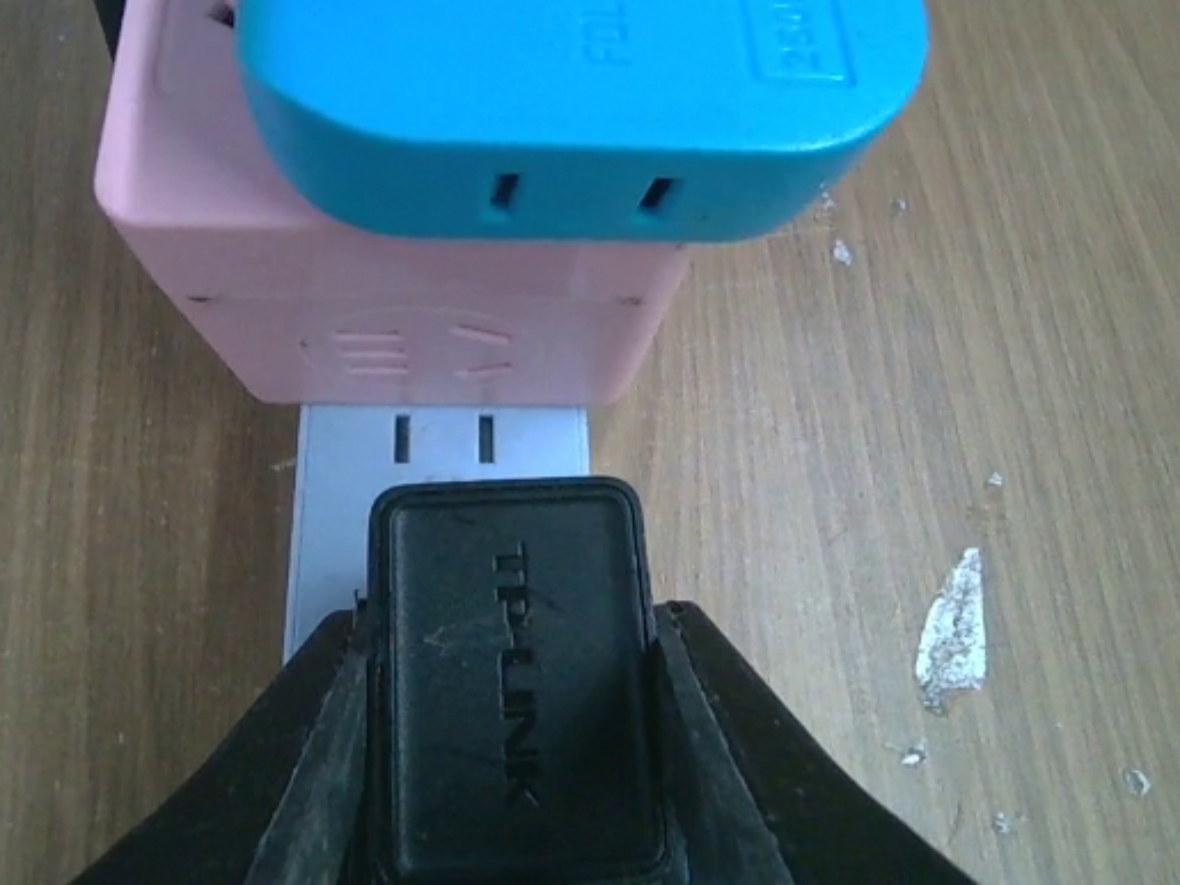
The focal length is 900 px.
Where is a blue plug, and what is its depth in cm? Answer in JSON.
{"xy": [546, 12], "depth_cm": 7.0}
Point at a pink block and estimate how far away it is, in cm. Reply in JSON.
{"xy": [326, 312], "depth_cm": 10.3}
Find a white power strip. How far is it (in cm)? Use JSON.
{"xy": [358, 450], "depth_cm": 13.3}
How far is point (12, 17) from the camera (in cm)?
18.4
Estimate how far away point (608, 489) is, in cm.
8.6
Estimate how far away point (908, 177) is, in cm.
20.1
